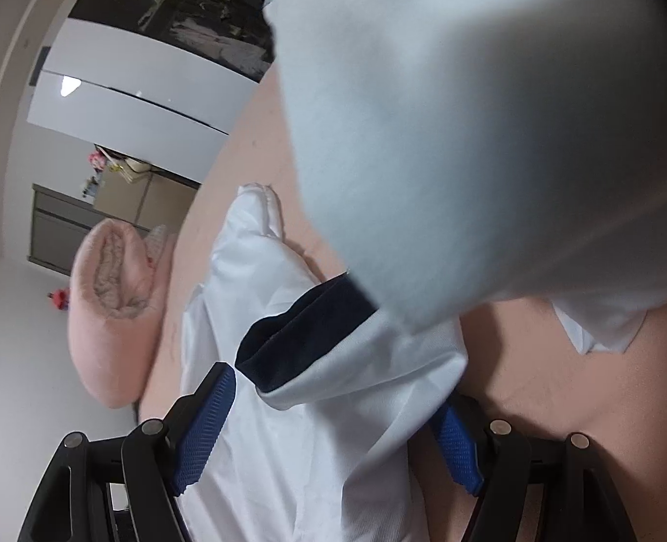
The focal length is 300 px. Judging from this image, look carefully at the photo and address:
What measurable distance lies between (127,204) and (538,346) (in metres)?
2.215

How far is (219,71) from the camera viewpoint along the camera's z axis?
1383 mm

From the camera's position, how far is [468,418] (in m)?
0.075

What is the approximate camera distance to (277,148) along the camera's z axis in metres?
0.366

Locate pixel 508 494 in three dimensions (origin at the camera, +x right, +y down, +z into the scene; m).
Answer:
(0.039, 0.048, 0.045)

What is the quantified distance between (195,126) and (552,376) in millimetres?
1916

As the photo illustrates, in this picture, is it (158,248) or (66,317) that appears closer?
(158,248)

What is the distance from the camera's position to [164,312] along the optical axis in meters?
0.913

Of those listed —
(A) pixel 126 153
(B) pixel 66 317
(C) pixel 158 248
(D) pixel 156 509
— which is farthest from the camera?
(B) pixel 66 317

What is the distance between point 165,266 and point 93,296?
34.4 cm

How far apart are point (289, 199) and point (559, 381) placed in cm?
24.8

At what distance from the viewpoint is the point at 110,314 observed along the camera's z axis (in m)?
0.764

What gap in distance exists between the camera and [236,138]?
76.3 cm

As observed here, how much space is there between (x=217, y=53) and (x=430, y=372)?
1.915 meters

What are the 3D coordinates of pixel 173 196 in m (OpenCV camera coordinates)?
(-1.044, -0.505, 1.782)

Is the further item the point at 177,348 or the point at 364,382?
the point at 177,348

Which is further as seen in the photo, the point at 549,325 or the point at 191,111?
the point at 191,111

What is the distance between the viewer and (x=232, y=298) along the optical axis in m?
0.267

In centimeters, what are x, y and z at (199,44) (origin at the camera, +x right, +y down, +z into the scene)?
(-74.7, -130.8, 126.2)

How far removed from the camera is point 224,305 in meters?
0.278

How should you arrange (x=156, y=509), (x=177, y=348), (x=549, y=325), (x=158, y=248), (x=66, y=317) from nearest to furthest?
(x=156, y=509) → (x=549, y=325) → (x=177, y=348) → (x=158, y=248) → (x=66, y=317)

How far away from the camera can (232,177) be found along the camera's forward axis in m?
0.558

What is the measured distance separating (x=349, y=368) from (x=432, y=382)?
0.089ft
